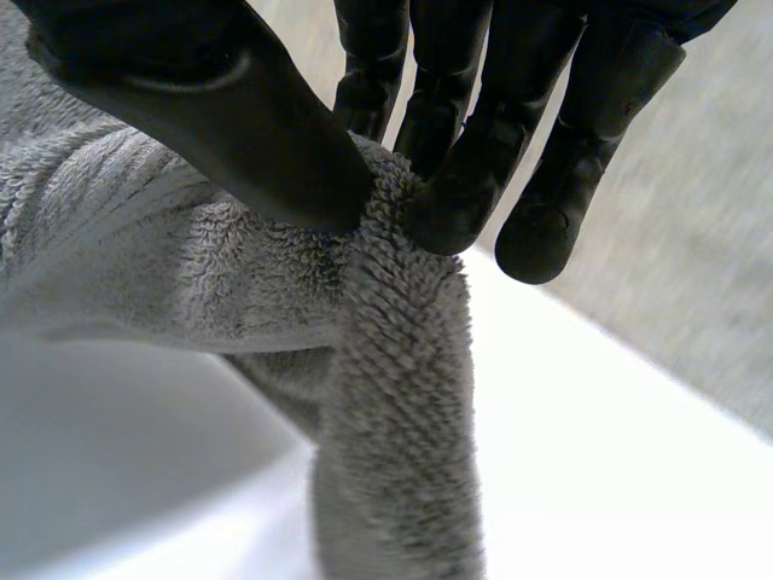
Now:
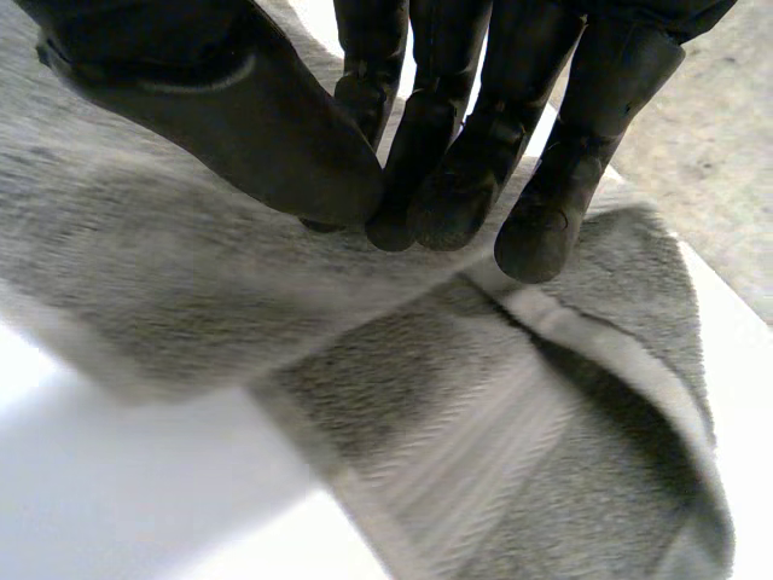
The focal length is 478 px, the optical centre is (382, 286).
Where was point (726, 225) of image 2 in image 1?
[607, 294]
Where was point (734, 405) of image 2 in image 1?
[605, 516]
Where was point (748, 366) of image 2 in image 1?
[634, 450]
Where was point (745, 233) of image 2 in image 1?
[625, 299]
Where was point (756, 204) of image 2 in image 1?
[624, 273]
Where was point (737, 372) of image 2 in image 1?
[617, 468]
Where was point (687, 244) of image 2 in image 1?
[581, 317]
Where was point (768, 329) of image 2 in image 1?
[672, 382]
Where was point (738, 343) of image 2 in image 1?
[627, 424]
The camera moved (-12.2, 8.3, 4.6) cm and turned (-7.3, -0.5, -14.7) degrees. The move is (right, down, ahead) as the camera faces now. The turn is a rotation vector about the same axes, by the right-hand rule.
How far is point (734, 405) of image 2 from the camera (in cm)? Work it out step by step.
In image 1: (605, 516)
Lens distortion: small
Corrected for the turn = (605, 516) rotated by (7.3, 0.5, 14.7) degrees = (542, 492)
Disparity in x = 542 - 734 = -192 px
Pixels from centre = 542 - 382 = 160 px
Depth = (focal length * move right - pixels from centre * move ahead) / disparity = (478 * (-12.2) - 160 * 4.6) / (-192) = (-5831.6 - 736) / (-192) = -6567.6 / (-192) = 34.2 cm
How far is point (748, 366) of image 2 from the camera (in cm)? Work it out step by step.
In image 1: (634, 450)
Lens distortion: small
Corrected for the turn = (634, 450) rotated by (7.3, 0.5, 14.7) degrees = (588, 442)
Disparity in x = 588 - 748 = -160 px
Pixels from centre = 588 - 382 = 206 px
Depth = (focal length * move right - pixels from centre * move ahead) / disparity = (478 * (-12.2) - 206 * 4.6) / (-160) = (-5831.6 - 947.6) / (-160) = -6779.2 / (-160) = 42.4 cm
